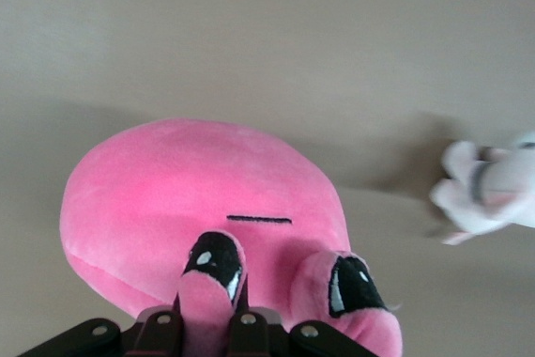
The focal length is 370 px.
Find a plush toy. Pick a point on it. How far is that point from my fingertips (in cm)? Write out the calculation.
Where the fingertips would meet: at (214, 306), depth: about 16.4 cm
Plush toy: at (183, 209), depth: about 19.6 cm
Forward = object depth - fingertip depth = 19.6 - 16.4 = 3.2 cm
Right of the fingertips: about -1.9 cm
Down from the fingertips: about -4.0 cm
Total distance = sqrt(forward^2 + right^2 + down^2) = sqrt(3.2^2 + (-1.9)^2 + (-4.0)^2) = 5.5 cm
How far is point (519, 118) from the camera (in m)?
0.503
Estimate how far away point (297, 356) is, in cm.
10.6
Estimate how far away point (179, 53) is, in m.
0.431
